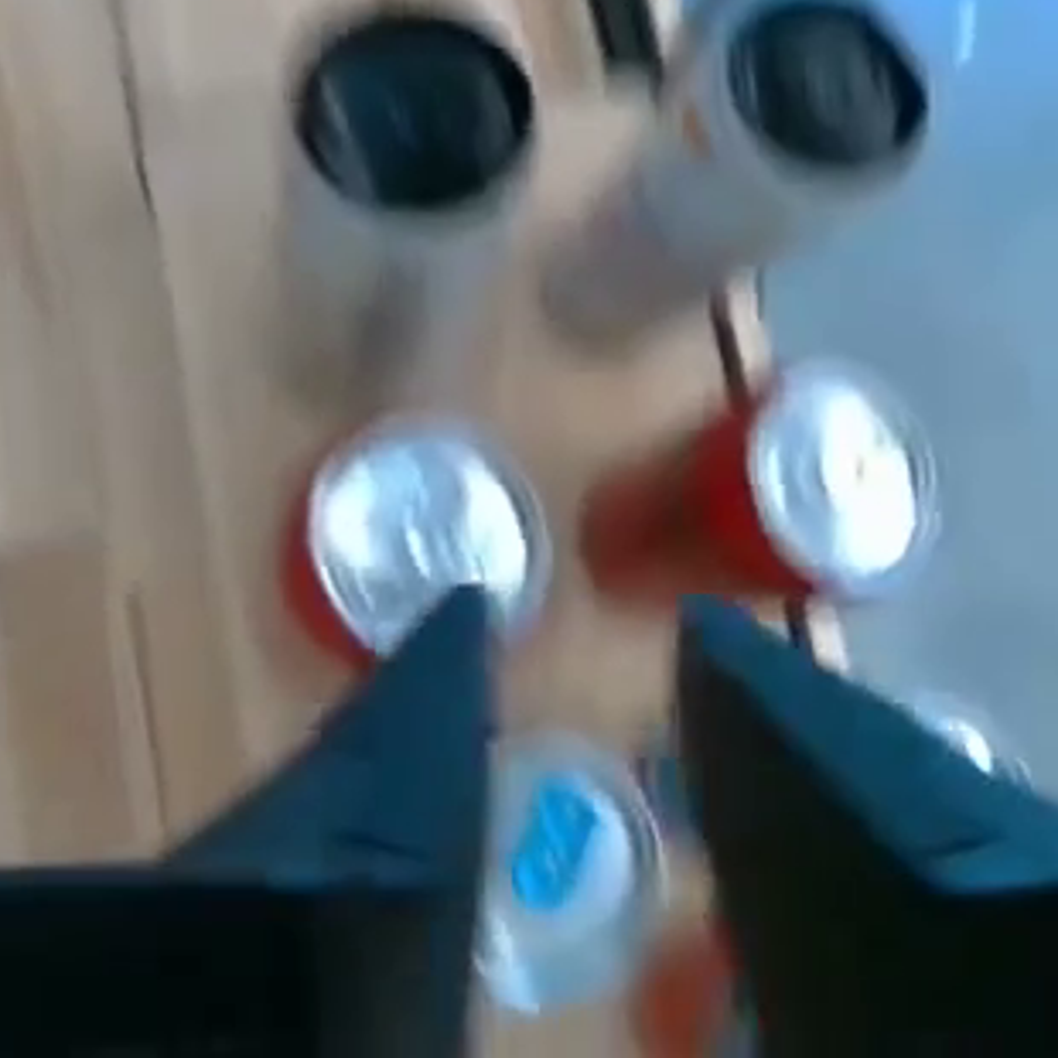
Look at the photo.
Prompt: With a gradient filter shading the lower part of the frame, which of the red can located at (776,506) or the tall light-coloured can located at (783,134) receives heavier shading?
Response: The red can.

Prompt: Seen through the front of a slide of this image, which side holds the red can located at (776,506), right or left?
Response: Right.

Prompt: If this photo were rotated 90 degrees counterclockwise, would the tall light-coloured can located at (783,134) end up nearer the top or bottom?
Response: Top.

